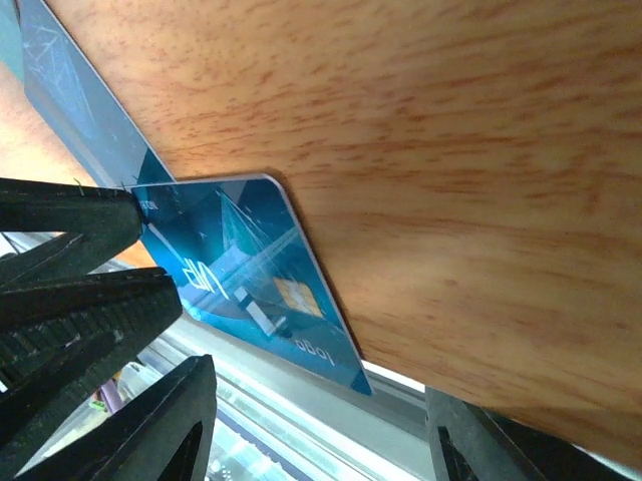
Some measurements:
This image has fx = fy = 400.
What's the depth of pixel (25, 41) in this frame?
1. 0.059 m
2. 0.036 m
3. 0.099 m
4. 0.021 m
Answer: 3. 0.099 m
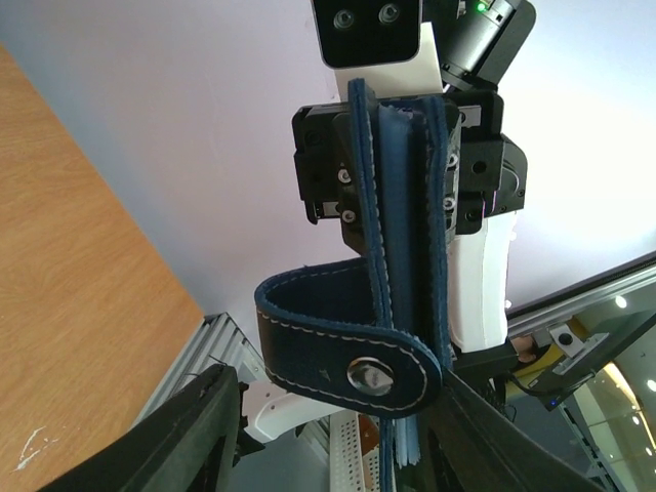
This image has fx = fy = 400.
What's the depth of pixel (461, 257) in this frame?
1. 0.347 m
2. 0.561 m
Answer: 1. 0.347 m
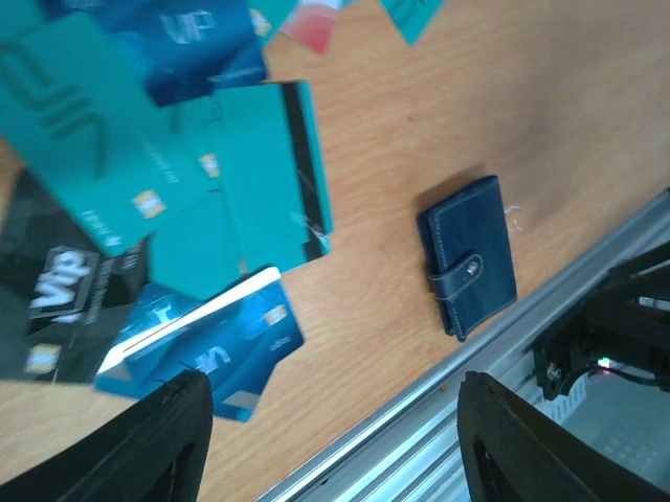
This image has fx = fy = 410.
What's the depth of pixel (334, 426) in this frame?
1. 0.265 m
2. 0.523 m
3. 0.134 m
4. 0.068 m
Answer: 1. 0.265 m
